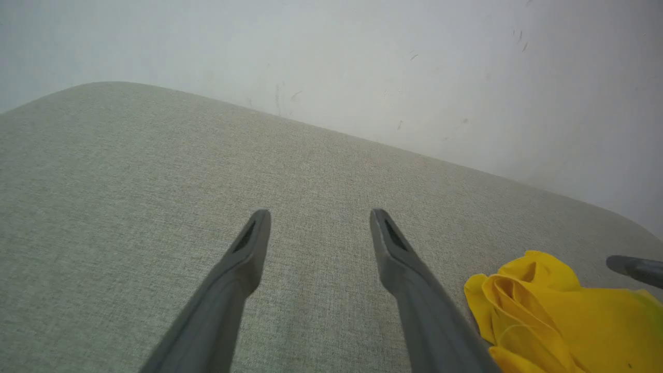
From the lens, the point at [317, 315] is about 0.166m away.
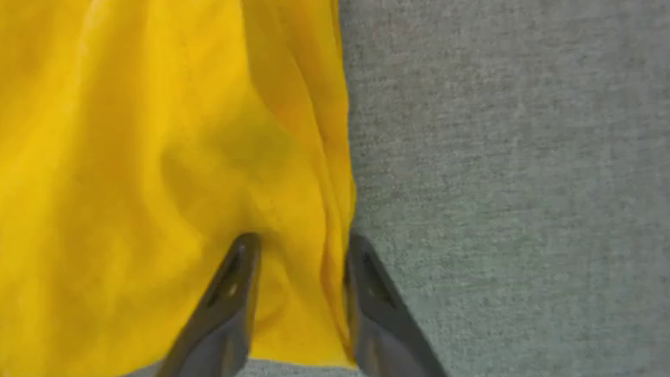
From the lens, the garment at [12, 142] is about 0.092m away.
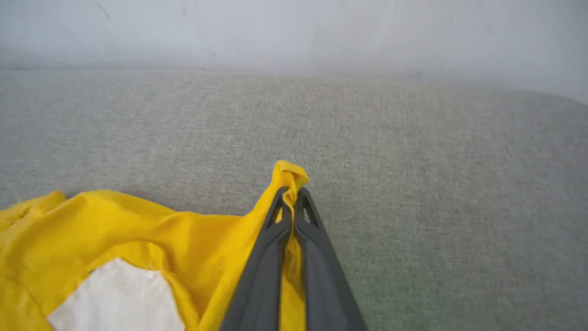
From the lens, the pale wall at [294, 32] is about 0.256m away.
